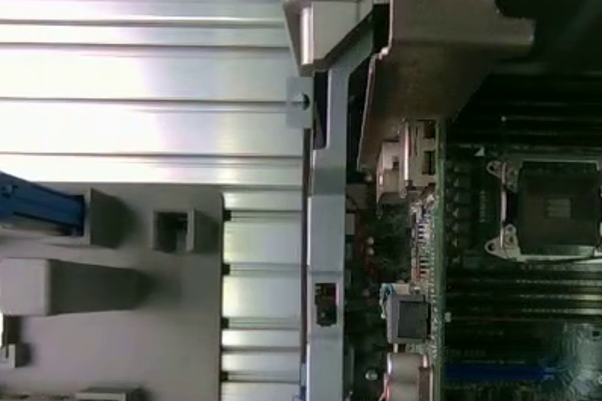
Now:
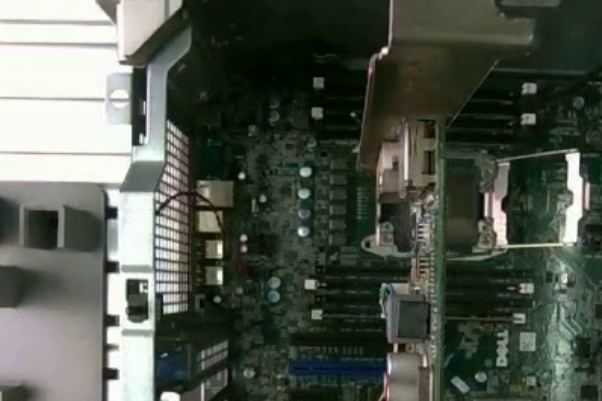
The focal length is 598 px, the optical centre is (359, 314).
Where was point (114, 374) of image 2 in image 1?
[226, 377]
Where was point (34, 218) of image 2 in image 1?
[160, 221]
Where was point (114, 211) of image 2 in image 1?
[231, 213]
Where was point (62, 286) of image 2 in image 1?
[179, 289]
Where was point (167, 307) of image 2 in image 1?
hidden
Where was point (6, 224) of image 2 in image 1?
[126, 227]
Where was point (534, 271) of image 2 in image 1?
out of view
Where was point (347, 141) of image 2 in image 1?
[470, 144]
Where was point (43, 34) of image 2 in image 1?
[161, 36]
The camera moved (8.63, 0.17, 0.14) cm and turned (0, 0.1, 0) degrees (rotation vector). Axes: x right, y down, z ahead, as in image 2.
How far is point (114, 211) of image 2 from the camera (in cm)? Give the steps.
In image 1: (231, 213)
Lens distortion: small
With the camera's turn undone = (231, 213) rotated by (0, -0.1, 0) degrees = (230, 213)
Shift in x = 230 - 114 = 116 px
Pixels from centre = 230 - 359 = -129 px
Depth = (focal length * move right - pixels from centre * move ahead) / shift = (598 * 8.63 - (-129) * 0.14) / 116 = (5160.74 - (-18.06)) / 116 = 5178.8 / 116 = 44.6 cm
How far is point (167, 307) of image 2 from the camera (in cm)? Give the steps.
In image 1: hidden, so can't triangulate
Depth by eye ≈ 33.9 cm
